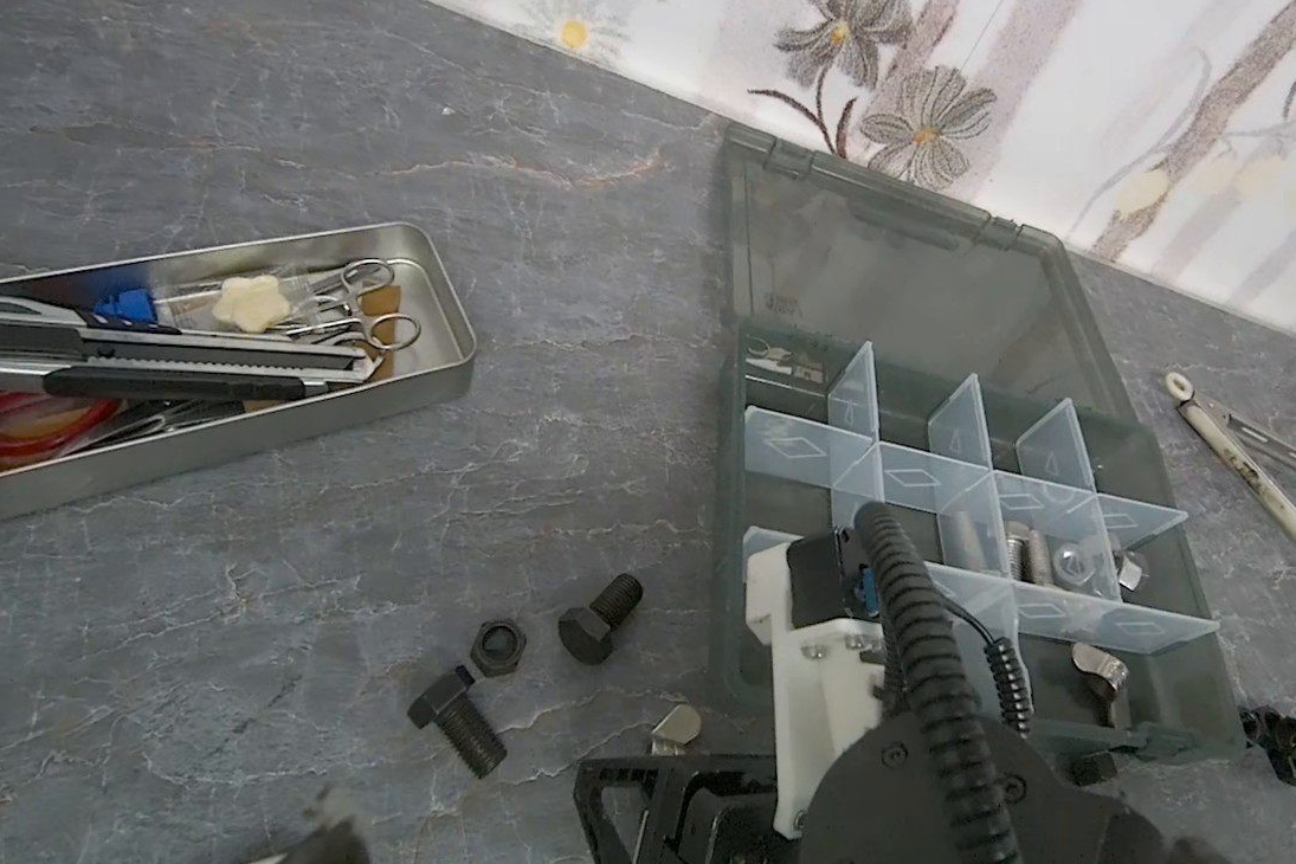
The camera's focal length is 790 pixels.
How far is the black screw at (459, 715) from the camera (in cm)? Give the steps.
True size ~ 4.0 cm
Opposite edges: (430, 687), (502, 758)
Size in the image = sqrt((502 - 430)**2 + (758 - 687)**2) = 101 px
Depth = focal length * true size / size in the image = 790 * 4.0 / 101 = 31.3 cm
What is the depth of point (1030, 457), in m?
0.52
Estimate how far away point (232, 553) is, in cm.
33.2
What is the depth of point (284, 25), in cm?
48.7
